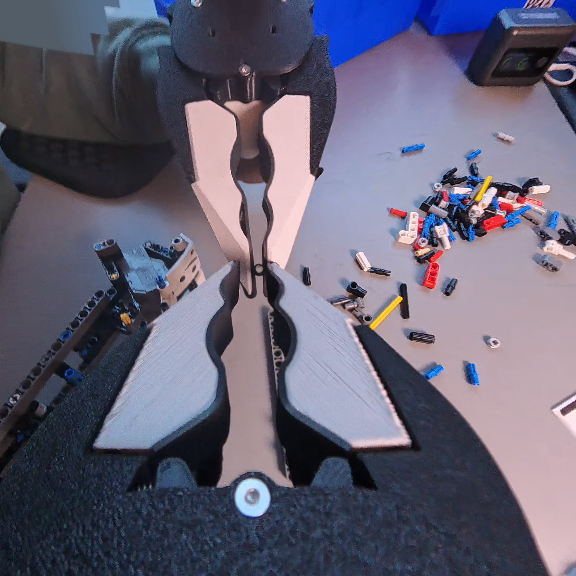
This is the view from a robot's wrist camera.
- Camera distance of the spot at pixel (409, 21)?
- 45.3 centimeters
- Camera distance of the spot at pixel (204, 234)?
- 28.4 centimeters
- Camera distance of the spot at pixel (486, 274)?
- 28.6 centimeters
